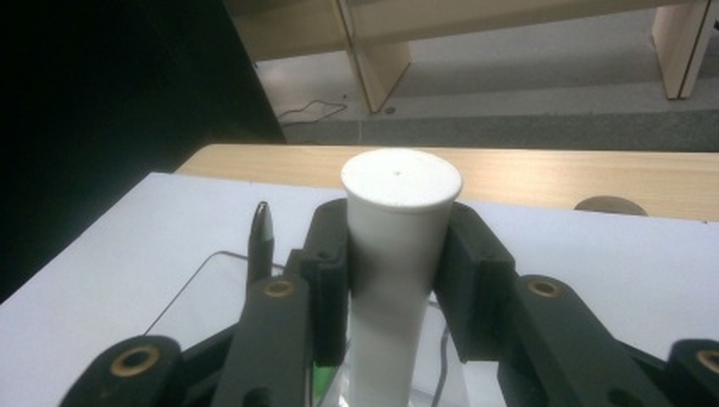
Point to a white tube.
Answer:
[399,255]

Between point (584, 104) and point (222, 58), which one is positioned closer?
point (222, 58)

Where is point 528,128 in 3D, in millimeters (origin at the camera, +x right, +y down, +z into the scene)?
(660, -294, 1431)

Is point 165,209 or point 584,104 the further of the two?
point 584,104

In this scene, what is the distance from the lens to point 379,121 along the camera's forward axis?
1.772m

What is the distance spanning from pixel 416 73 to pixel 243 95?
105.9cm

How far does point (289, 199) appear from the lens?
381 millimetres

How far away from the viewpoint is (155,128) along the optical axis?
1.132 meters

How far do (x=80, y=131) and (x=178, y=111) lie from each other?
0.945 feet

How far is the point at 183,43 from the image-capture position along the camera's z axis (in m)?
1.169

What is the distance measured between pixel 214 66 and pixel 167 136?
0.288 meters

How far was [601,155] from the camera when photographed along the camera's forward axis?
0.331 m

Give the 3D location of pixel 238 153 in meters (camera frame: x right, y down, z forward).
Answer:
(-0.172, -0.071, 0.526)

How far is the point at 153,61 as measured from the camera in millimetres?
1119

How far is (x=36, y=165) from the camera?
2.900 feet

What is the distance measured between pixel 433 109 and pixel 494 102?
0.879ft

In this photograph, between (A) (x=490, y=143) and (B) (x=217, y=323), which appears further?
(A) (x=490, y=143)

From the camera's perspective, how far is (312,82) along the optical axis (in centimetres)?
228.5
